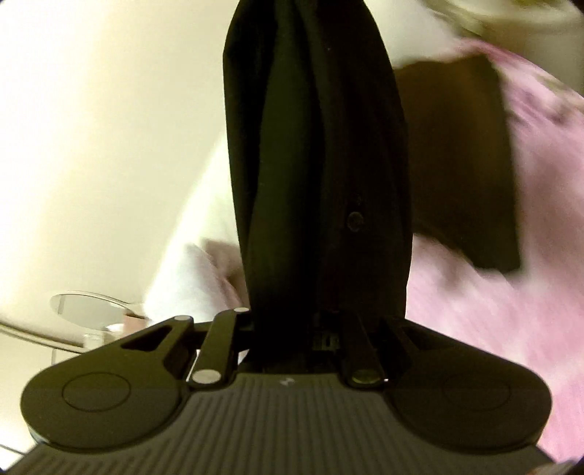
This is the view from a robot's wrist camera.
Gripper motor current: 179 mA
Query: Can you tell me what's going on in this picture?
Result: A black gripper is holding up a piece of dark cloth, with a brown cloth lying on a pink patterned fabric behind it and a pale wall to the left.
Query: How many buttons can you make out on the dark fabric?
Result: I can make out one button.
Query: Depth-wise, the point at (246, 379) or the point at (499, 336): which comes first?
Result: point at (246, 379)
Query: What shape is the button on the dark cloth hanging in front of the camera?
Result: Round
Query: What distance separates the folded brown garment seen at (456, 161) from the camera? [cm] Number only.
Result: 27.6
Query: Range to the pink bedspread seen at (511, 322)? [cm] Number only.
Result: 29.6
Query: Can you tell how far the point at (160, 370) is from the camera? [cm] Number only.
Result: 6.0
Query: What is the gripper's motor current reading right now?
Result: 179 mA
